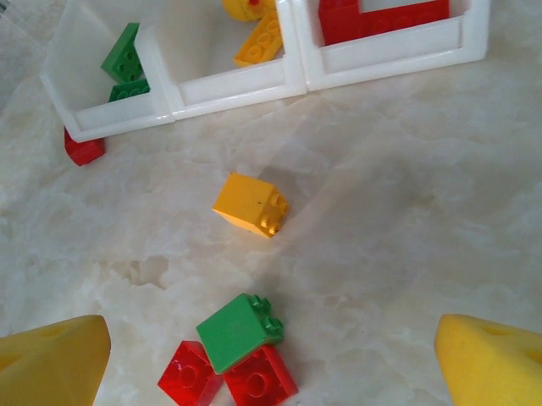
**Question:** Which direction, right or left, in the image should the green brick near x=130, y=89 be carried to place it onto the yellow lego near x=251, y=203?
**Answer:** right

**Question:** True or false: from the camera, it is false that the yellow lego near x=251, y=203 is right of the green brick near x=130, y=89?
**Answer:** false

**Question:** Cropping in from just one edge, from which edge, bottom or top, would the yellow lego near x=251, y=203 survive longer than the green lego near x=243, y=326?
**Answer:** bottom

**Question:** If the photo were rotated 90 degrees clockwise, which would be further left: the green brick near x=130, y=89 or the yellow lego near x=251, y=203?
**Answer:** the yellow lego

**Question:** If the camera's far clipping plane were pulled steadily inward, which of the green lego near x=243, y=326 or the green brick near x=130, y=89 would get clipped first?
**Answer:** the green brick

